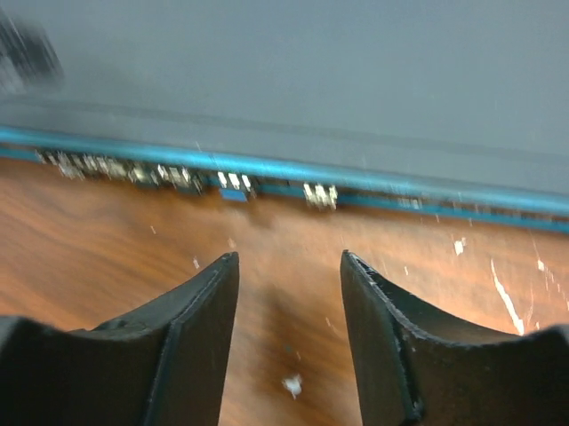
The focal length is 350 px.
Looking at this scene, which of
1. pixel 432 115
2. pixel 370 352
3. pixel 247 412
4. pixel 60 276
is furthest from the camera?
pixel 60 276

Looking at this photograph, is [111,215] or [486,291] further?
[111,215]

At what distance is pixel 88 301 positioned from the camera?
18.8 centimetres

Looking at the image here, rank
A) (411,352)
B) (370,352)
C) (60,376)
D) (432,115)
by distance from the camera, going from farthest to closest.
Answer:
(432,115) > (370,352) > (411,352) > (60,376)

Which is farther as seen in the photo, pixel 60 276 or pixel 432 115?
pixel 60 276

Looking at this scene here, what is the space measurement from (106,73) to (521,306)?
229mm

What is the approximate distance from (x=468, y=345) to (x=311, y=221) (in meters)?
0.143

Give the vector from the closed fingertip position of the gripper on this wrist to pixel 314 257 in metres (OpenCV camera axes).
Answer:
(0.013, 0.002, 0.032)

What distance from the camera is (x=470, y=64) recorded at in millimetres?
149

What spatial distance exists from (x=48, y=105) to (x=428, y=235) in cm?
19.8

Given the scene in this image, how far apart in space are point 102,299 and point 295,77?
15.2cm

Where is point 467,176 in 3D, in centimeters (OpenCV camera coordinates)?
(7.0, -1.7, 13.9)

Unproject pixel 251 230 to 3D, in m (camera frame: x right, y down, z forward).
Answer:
(-0.022, 0.006, 0.188)

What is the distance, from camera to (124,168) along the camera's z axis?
17.0 cm

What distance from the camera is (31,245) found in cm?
19.9

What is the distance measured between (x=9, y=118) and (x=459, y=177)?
0.686 feet

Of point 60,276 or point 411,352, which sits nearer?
point 411,352

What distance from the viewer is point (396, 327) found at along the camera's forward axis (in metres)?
0.072

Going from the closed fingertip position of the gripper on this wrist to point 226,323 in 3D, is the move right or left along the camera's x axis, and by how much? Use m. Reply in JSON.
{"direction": "left", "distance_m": 0.021}

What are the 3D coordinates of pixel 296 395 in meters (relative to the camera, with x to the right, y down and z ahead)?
(0.002, 0.085, 0.168)

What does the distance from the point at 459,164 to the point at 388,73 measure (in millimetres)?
50

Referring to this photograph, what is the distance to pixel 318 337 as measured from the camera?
17.3 cm

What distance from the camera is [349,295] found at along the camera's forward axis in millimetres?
124

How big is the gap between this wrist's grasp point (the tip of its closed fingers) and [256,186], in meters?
0.041

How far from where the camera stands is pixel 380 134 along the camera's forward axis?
146 mm

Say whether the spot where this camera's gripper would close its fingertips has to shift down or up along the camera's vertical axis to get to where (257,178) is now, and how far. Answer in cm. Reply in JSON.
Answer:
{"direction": "up", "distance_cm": 3.6}

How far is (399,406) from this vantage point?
6.9cm
